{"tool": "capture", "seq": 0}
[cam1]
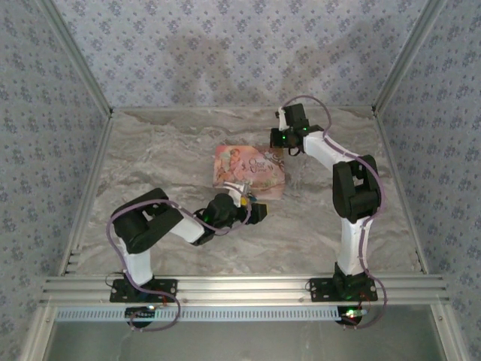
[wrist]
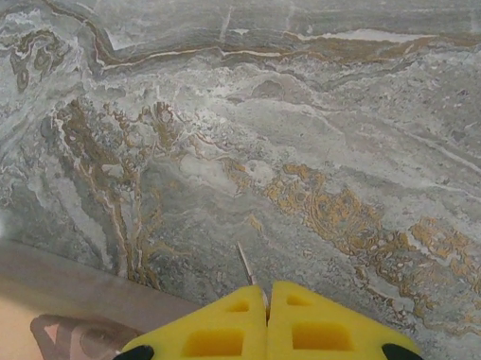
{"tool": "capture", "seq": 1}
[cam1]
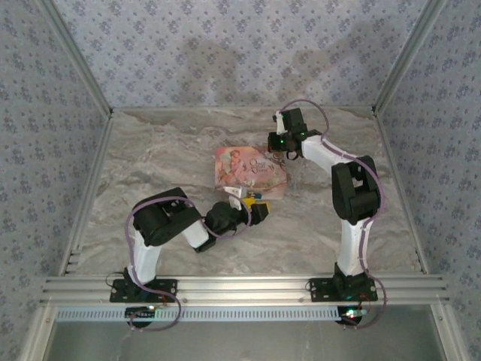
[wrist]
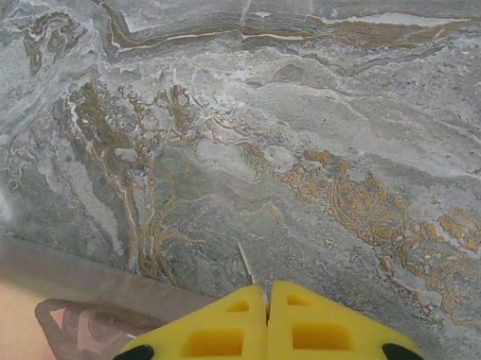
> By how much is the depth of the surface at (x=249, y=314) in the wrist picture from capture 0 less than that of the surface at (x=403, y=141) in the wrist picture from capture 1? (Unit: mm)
93
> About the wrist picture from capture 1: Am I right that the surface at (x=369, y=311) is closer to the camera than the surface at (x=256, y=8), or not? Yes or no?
Yes.
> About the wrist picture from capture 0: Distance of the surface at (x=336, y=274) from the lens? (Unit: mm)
176
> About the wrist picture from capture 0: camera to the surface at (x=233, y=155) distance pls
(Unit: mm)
206
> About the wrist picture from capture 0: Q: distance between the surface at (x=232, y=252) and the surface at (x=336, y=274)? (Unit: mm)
54
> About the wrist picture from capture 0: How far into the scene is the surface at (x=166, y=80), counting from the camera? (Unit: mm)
231
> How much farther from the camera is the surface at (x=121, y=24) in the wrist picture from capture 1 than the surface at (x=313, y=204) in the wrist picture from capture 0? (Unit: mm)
61
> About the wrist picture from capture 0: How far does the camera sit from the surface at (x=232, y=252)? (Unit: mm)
196
